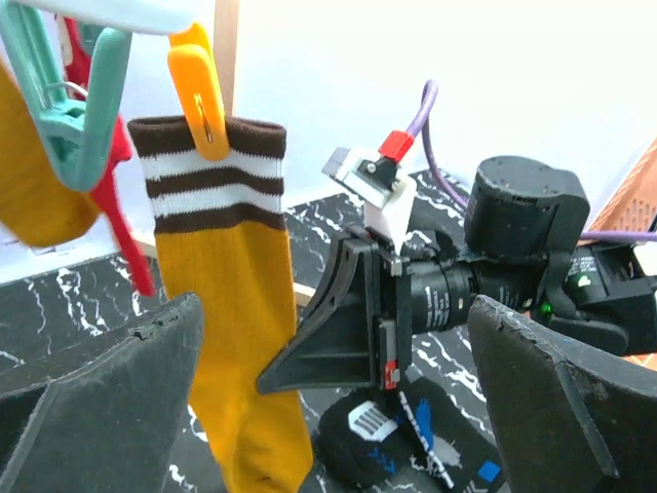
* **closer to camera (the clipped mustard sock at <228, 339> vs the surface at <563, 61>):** The clipped mustard sock at <228, 339>.
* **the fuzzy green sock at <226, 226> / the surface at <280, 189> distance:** No fuzzy green sock in view.
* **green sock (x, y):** No green sock in this image.
